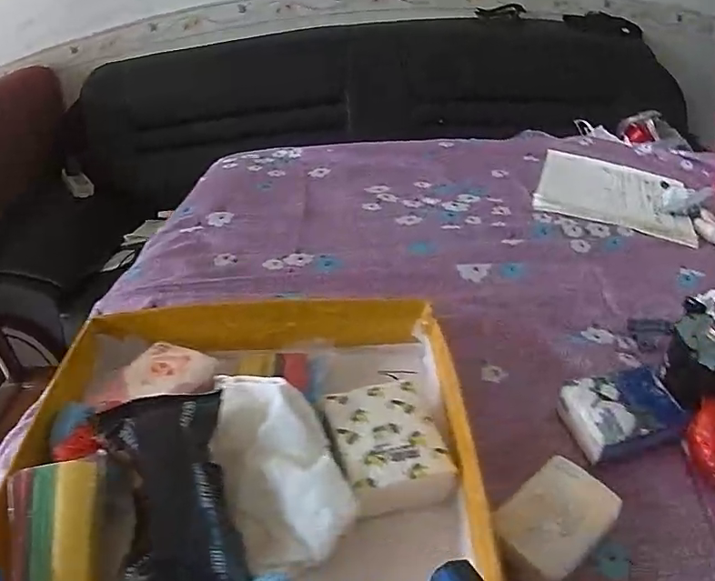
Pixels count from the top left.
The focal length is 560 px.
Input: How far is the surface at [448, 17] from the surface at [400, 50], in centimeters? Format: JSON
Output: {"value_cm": 28}
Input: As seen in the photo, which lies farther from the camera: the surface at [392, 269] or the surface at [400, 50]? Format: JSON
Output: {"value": "surface at [400, 50]"}
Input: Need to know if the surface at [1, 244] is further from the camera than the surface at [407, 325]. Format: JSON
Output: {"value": true}
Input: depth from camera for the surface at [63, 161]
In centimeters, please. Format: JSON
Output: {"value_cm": 158}
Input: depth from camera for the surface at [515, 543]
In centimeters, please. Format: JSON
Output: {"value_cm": 23}
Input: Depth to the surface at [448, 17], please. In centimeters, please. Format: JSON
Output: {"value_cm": 162}
